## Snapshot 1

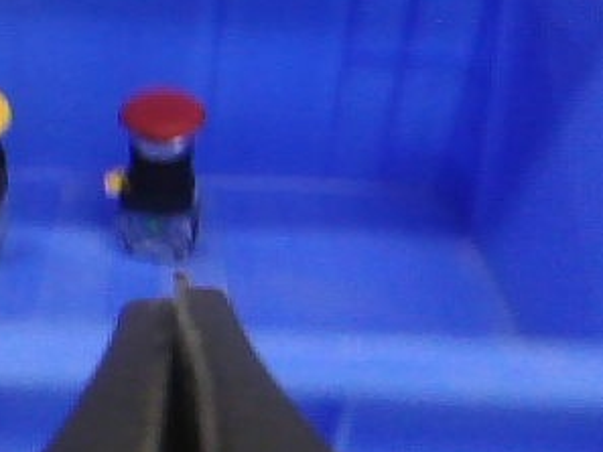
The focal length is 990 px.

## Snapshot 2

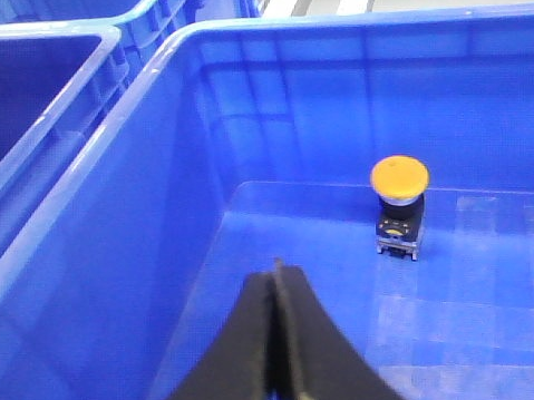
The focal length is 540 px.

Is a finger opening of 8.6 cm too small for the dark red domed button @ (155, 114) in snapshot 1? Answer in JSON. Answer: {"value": false}
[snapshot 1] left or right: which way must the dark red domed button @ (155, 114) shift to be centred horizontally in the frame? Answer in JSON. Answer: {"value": "right"}
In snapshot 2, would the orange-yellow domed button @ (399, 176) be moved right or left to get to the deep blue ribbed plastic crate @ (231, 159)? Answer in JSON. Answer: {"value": "left"}
